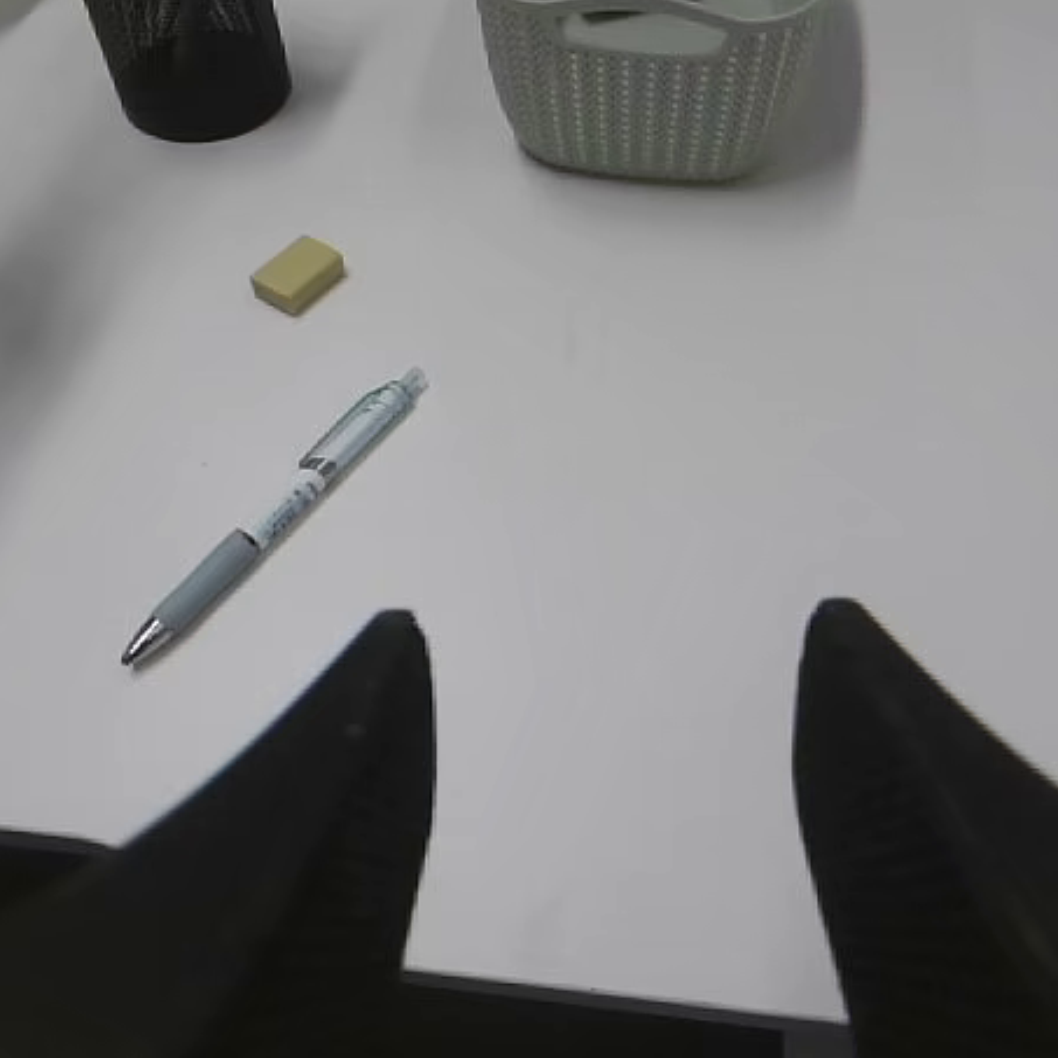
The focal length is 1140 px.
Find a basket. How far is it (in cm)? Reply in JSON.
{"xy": [620, 85], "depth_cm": 46.7}
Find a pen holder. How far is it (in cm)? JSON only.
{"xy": [178, 8], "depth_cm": 47.8}
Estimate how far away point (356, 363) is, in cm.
44.5
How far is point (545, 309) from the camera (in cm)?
46.7
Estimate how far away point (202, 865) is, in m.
0.075
